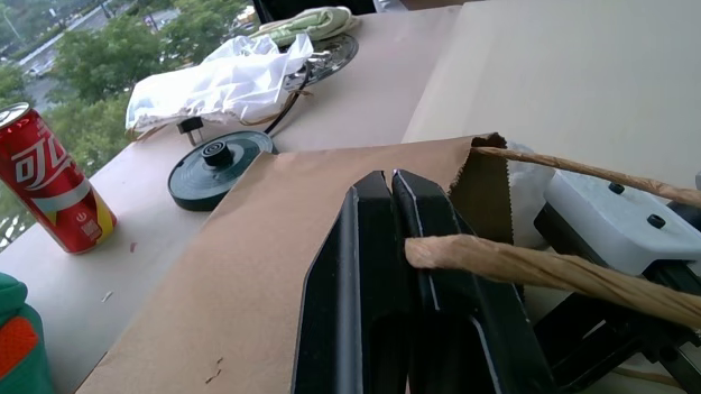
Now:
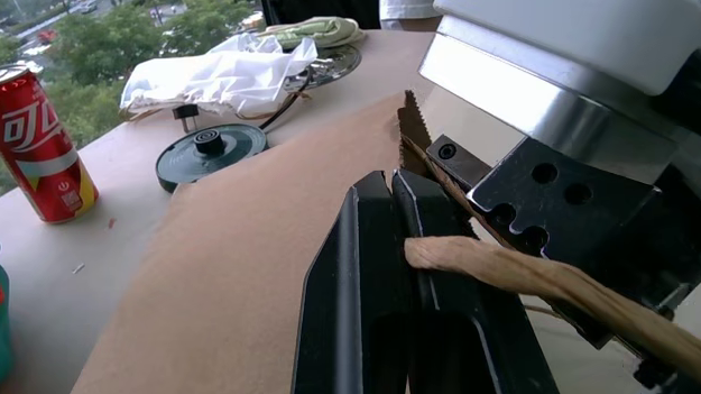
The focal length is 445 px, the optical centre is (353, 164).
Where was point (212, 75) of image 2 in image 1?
[211, 85]
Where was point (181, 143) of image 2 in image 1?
[189, 157]
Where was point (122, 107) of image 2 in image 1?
[128, 127]
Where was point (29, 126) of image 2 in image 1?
[39, 163]
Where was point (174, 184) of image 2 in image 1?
[188, 201]
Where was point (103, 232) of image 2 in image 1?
[126, 257]
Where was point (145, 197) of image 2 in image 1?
[161, 216]
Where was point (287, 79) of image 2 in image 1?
[286, 77]
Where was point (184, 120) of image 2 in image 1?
[190, 134]
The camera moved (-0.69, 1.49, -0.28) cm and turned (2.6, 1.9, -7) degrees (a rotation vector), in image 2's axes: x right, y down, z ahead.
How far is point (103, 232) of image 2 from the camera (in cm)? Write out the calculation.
In image 1: (126, 257)
Lens distortion: small
Corrected for the turn = (126, 257) rotated by (-2.6, -1.9, 7) degrees = (94, 250)
Disparity in y = 250 - 232 = 18 px
Pixels from centre = 250 - 164 = 86 px
Depth = (focal length * move down - pixels from centre * move ahead) / disparity = (445 * 1.49 - 86 * (-0.28)) / 18 = (663.05 - (-24.08)) / 18 = 687.13 / 18 = 38.2 cm
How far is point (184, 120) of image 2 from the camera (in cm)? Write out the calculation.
In image 1: (190, 134)
Lens distortion: small
Corrected for the turn = (190, 134) rotated by (-2.6, -1.9, 7) degrees = (177, 133)
Disparity in y = 133 - 120 = 13 px
Pixels from centre = 133 - 164 = -31 px
Depth = (focal length * move down - pixels from centre * move ahead) / disparity = (445 * 1.49 - (-31) * (-0.28)) / 13 = (663.05 - 8.68) / 13 = 654.37 / 13 = 50.3 cm
